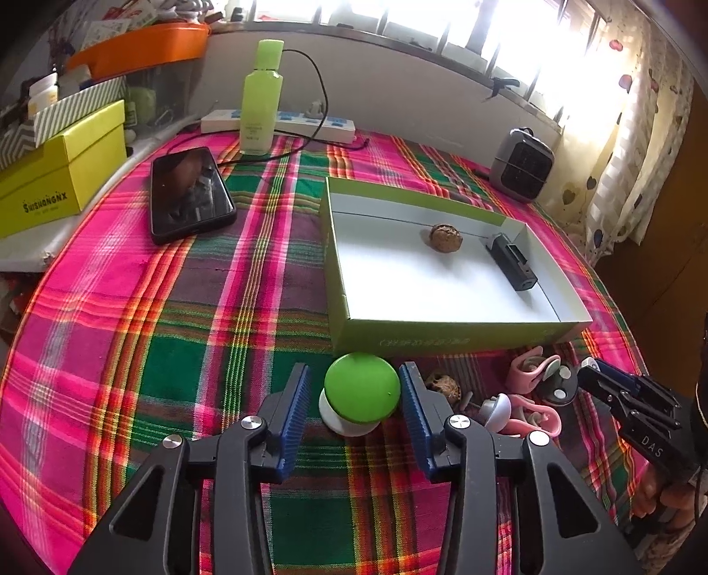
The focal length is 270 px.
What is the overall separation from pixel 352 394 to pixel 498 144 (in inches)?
29.56

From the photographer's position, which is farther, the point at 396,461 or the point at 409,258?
the point at 409,258

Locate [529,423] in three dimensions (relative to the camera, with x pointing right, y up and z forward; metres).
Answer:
(0.110, -0.077, 0.132)

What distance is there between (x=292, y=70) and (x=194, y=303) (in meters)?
0.547

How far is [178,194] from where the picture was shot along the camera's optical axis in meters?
0.194

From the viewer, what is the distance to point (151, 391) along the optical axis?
0.107 meters

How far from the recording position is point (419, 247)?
0.230 meters

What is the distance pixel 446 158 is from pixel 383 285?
43.1cm

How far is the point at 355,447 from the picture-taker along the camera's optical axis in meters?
0.119

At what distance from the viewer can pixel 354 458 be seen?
0.116m

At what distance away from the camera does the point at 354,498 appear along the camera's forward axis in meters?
0.103

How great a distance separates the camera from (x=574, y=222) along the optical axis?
60.9 centimetres

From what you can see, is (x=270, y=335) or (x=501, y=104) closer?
(x=270, y=335)

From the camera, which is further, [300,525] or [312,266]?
[312,266]

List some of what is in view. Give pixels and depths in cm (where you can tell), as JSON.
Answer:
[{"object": "power strip", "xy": [310, 124], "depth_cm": 34.9}, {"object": "green bottle", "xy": [262, 102], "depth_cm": 24.2}, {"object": "phone", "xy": [190, 195], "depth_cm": 19.6}, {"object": "yellow box", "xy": [58, 173]}, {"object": "green cap", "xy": [362, 392], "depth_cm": 9.8}]

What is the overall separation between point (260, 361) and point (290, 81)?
22.78 inches

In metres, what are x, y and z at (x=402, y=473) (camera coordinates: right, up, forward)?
(0.024, -0.086, 0.114)

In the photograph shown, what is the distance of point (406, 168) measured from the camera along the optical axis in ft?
1.186
